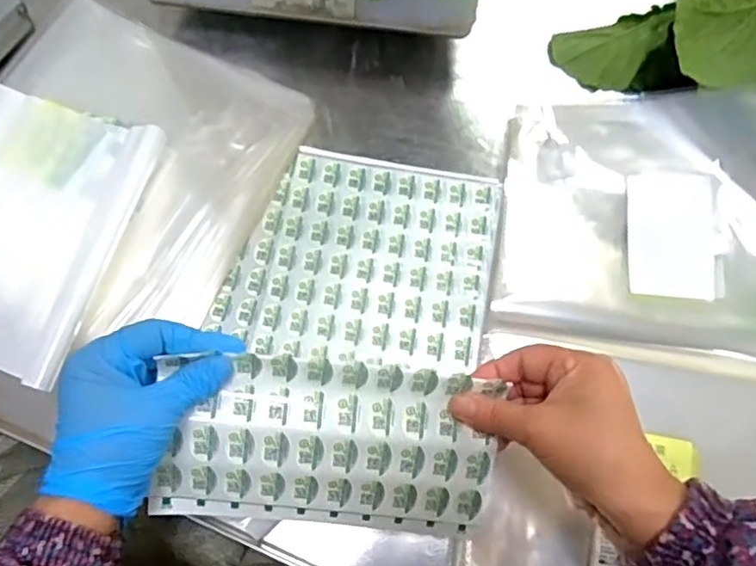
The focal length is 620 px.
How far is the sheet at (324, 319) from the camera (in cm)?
43.2
